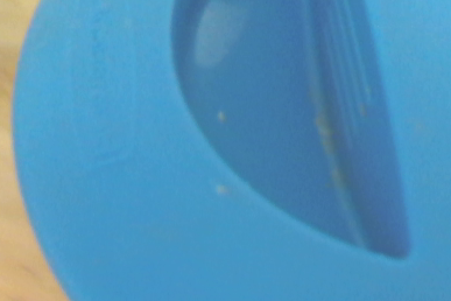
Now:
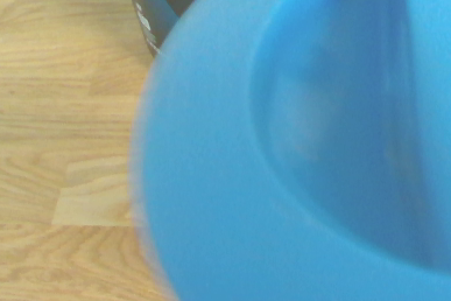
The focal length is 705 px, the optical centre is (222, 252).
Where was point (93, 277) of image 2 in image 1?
out of view
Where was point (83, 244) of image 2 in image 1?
out of view
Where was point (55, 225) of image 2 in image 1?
out of view
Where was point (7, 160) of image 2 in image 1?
out of view
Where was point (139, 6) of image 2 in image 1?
out of view
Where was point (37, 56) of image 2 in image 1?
out of view
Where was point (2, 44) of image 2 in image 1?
out of view
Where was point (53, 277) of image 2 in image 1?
out of view
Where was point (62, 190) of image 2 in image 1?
out of view
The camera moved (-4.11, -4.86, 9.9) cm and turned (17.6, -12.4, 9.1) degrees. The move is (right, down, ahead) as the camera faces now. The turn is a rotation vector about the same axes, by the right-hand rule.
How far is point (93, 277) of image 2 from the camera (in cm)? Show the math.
In image 1: out of view, so can't triangulate
Depth ≈ 39.6 cm
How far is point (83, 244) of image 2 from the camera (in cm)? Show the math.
In image 1: out of view, so can't triangulate
Depth ≈ 40.9 cm
